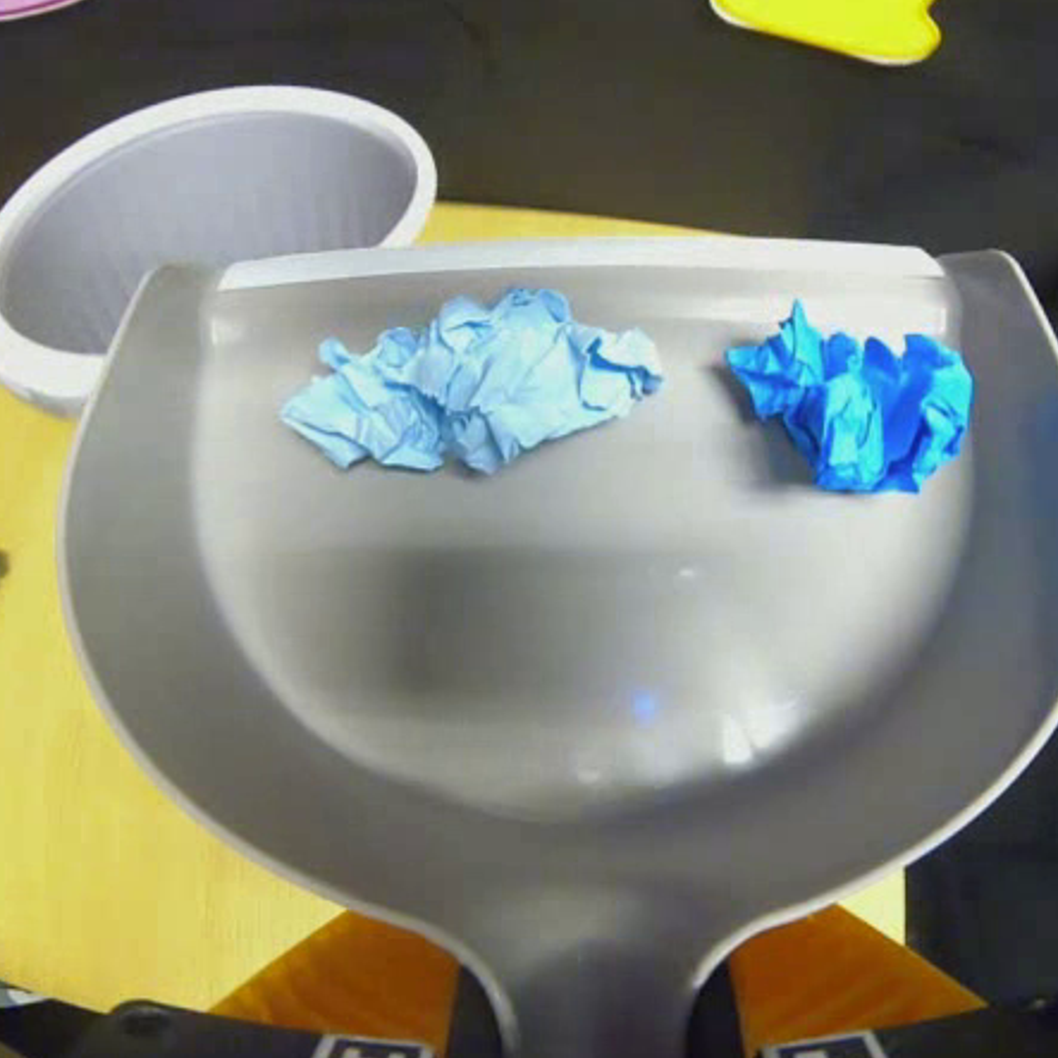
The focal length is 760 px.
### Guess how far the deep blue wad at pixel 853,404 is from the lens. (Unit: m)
0.147

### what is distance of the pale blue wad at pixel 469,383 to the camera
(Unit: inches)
6.2

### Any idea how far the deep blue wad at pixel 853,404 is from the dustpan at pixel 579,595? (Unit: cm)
7.1

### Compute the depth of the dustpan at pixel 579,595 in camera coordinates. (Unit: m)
0.154

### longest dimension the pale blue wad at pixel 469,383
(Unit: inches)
3.1

